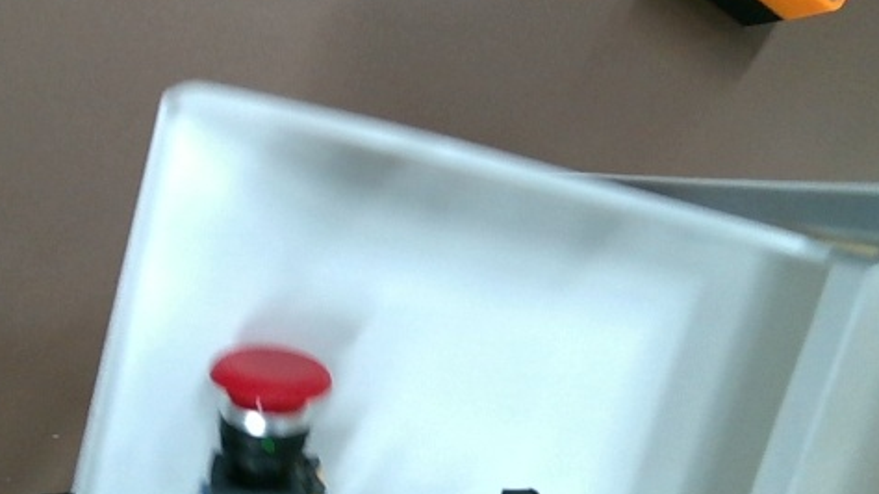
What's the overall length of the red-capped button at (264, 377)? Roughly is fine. 4 centimetres
